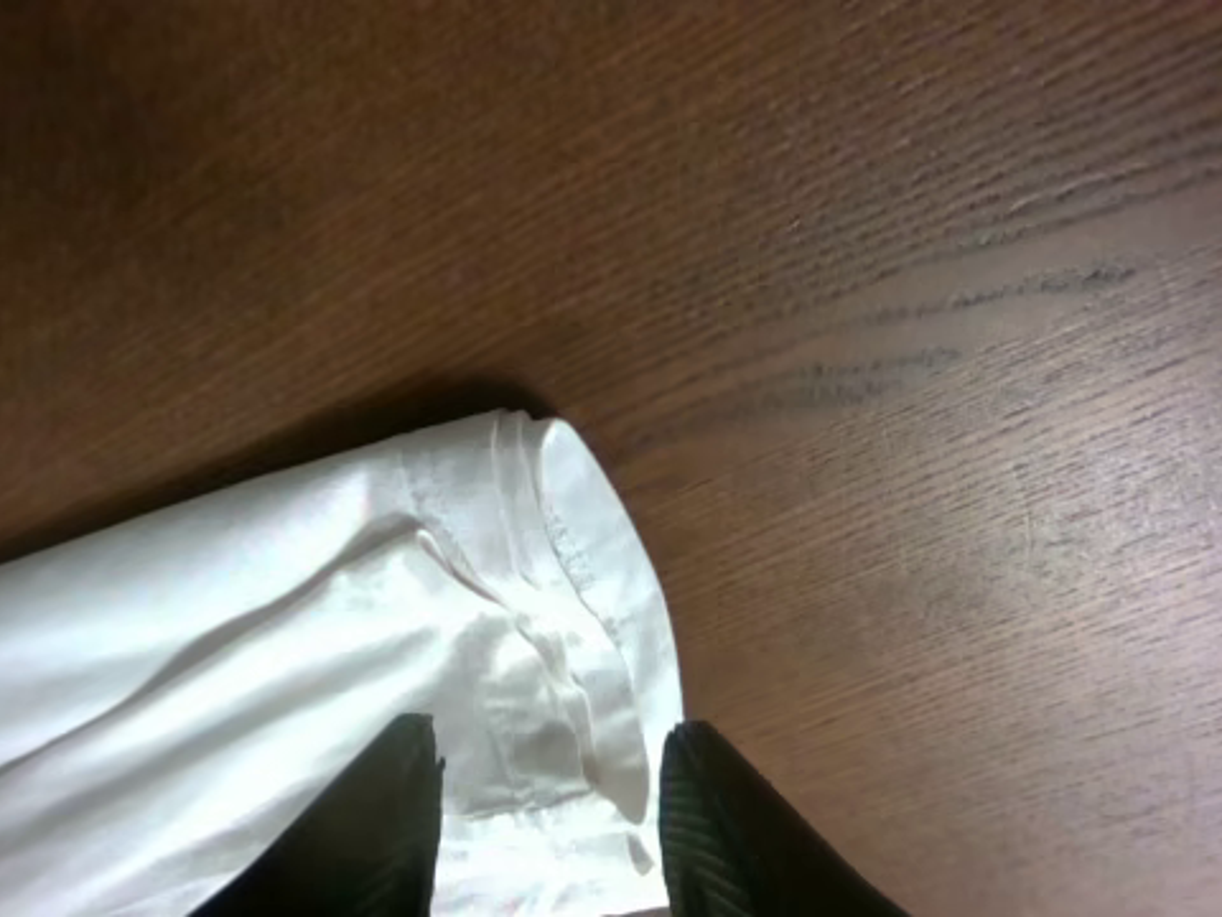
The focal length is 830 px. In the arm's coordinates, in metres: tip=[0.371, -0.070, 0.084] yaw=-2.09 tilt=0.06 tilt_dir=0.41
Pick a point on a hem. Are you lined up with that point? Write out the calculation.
Hem: pixel (581, 587)
Where the gripper would land: (568, 469)
Offset right in the picture ≈ 0.003 m
Offset up in the picture ≈ -0.027 m
Picture right, in the arm's axes = (cos(yaw), sin(yaw)) = (cos(-2.09), sin(-2.09)) = (-0.496, -0.868)
Picture up, in the arm's axes = (-sin(yaw), cos(yaw)) = (0.868, -0.496)
Move = offset right * picture right + offset up * picture up = 0.003 * (-0.496, -0.868) + (-0.027) * (0.868, -0.496) = (-0.025, 0.011) m
Target = tip + move = (0.371, -0.070) + (-0.025, 0.011) = (0.346, -0.059) m
Length of the move = sqrt((-0.025)^2 + 0.011^2) = 0.027 m
Lined up (within 0.02 m)? 0.027 >= 0.02, so no
